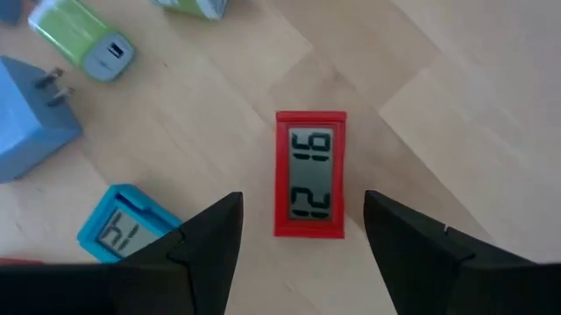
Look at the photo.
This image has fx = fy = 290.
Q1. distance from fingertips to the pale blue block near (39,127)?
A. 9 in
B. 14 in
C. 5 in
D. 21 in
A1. C

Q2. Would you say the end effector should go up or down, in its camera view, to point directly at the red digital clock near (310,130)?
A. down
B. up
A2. B

